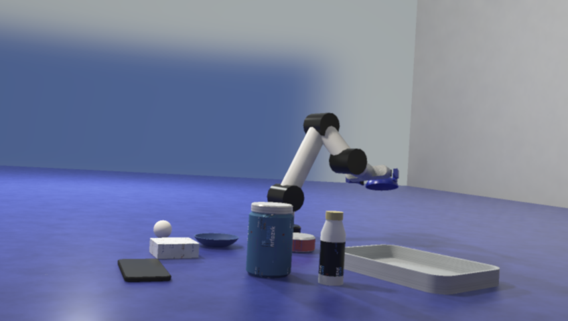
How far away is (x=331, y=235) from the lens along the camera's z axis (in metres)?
0.901

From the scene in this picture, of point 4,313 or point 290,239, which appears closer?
point 4,313

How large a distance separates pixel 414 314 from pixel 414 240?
78.8cm

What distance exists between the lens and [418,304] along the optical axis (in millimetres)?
808

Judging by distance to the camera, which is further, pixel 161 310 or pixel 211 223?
pixel 211 223

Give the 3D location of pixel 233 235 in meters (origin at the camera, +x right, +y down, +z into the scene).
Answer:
(-0.118, 0.176, 1.267)

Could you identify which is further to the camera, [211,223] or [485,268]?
[211,223]

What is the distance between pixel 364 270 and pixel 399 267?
86 mm

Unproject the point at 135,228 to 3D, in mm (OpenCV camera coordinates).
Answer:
(-394, 181, 1442)

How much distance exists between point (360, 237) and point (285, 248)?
61.5 cm

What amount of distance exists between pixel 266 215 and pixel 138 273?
0.753 ft

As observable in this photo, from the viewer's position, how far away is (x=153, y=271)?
0.895 m

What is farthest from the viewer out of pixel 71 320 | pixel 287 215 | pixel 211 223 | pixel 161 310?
pixel 211 223

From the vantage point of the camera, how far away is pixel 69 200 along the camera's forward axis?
2.112 m

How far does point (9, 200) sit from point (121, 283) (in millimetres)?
1346

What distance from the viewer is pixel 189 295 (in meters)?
0.783

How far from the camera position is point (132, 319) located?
0.656m

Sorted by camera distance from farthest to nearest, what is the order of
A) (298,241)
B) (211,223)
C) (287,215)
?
(211,223), (298,241), (287,215)

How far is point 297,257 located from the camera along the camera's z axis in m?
1.149

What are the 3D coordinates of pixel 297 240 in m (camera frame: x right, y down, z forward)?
(0.030, 0.176, 1.193)

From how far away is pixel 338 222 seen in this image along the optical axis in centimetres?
90.9

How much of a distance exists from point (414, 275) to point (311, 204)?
168.4 cm

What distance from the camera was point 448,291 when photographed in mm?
884
